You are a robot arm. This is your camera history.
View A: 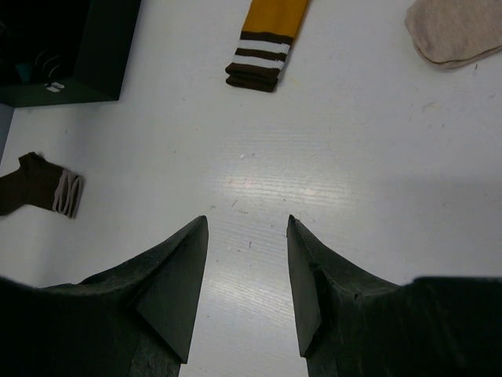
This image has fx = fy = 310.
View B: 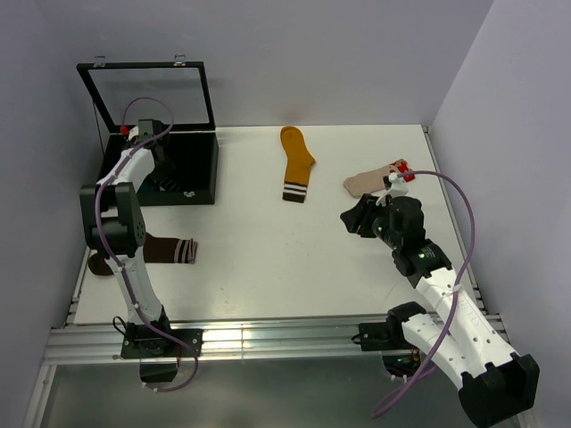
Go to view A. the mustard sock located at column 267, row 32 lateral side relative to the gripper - Right.
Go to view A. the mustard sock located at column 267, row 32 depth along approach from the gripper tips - 30 cm.
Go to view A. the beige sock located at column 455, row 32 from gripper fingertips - 27 cm.
